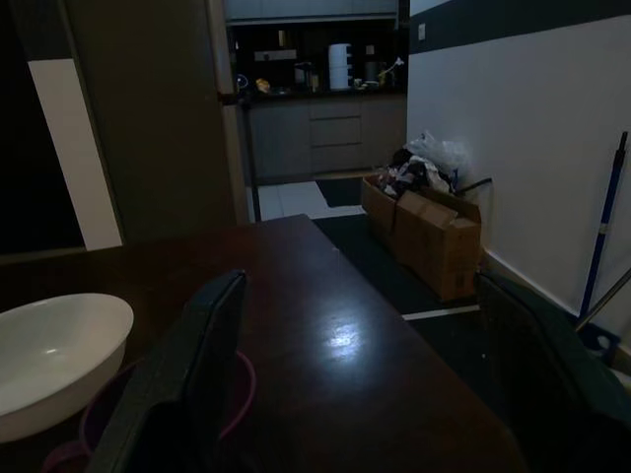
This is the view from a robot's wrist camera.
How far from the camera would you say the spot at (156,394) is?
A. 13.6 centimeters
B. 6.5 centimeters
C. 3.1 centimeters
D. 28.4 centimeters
B

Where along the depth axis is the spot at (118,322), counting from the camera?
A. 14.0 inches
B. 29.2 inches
A

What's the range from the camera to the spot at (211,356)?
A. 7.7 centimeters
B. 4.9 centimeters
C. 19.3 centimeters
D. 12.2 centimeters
A

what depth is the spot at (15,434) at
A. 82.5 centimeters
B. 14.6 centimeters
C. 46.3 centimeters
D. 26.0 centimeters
D

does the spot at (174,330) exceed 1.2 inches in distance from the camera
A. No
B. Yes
B

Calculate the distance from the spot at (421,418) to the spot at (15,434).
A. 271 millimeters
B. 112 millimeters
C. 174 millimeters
A

